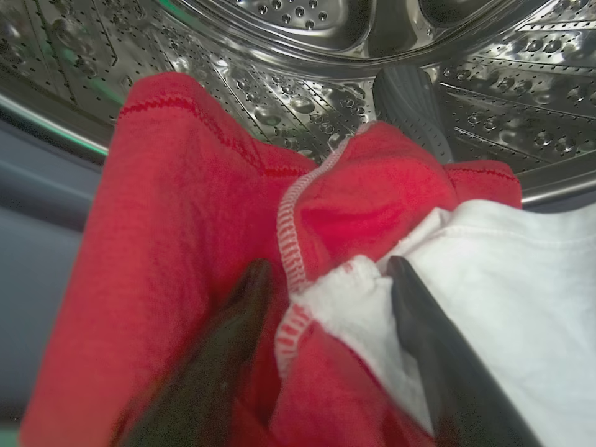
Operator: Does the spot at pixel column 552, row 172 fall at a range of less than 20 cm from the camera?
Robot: Yes
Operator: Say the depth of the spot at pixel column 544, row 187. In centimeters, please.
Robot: 12.6
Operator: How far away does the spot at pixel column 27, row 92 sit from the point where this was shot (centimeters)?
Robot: 10.0
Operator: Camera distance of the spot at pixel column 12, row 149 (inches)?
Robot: 3.6
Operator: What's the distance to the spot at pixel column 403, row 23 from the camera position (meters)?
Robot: 0.302
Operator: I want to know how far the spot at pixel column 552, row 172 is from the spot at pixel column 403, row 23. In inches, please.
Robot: 10.1
